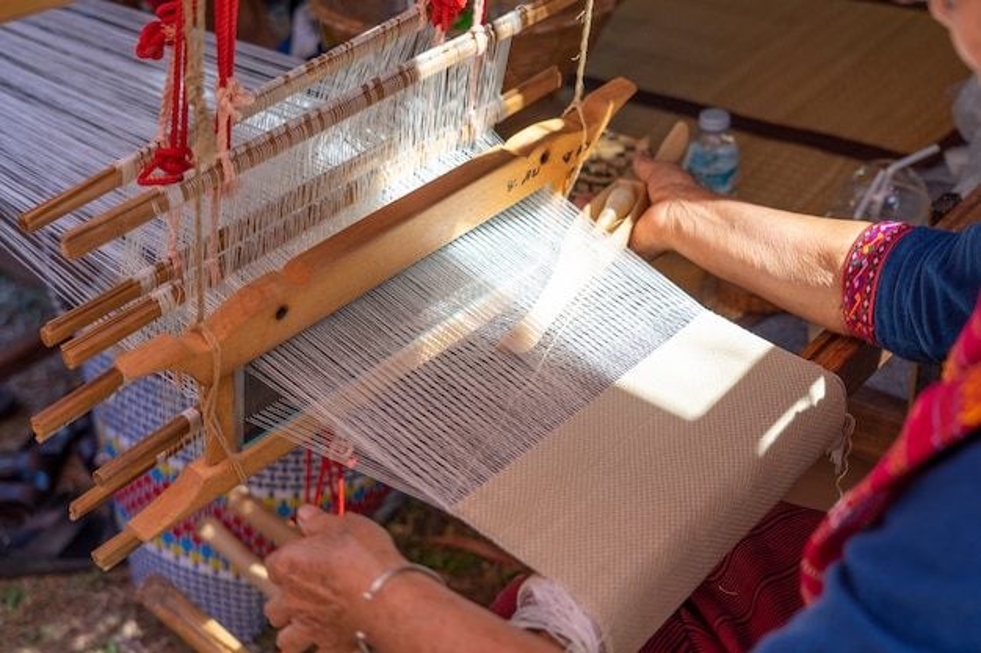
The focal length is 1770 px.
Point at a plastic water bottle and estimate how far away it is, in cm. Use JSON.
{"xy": [713, 152], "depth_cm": 260.3}
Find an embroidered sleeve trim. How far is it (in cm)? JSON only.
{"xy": [867, 276], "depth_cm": 200.2}
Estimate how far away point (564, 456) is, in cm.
183.5
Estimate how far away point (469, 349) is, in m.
1.917
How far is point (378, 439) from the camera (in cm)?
180.4
